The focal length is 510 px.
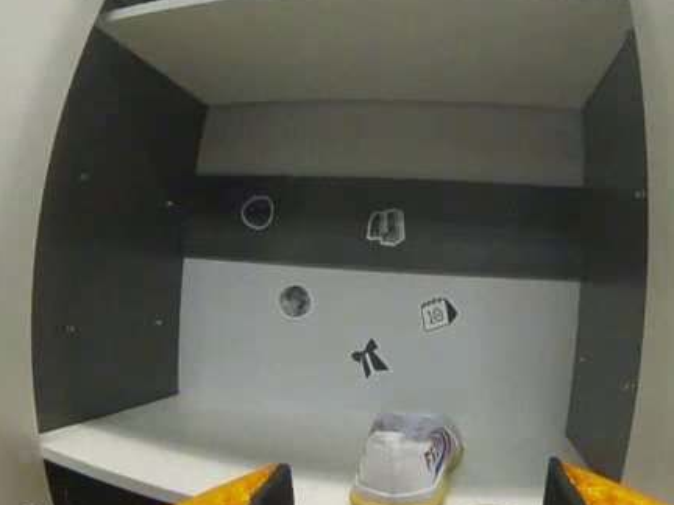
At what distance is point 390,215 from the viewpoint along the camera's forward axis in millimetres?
578

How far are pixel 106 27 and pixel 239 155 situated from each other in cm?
26.5

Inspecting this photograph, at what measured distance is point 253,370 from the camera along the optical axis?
60.4 cm

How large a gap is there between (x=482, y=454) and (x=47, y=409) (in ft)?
1.43

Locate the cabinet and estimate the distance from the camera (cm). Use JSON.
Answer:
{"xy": [389, 42], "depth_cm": 43.6}

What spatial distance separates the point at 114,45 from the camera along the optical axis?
43.7 cm

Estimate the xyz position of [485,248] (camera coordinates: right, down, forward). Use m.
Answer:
(0.168, -0.005, 0.548)

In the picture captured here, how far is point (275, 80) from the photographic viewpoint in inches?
21.56

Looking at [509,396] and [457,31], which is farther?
[509,396]

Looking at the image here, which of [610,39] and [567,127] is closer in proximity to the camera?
[610,39]

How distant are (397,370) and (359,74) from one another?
38.3cm

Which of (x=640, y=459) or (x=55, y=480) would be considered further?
(x=55, y=480)

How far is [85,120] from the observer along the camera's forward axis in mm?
423

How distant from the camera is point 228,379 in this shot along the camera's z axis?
61.0 cm

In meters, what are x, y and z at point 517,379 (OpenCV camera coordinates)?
(0.203, 0.167, 0.528)

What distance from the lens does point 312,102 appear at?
61.1cm

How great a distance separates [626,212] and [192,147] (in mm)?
512

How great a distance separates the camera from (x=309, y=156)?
0.61m
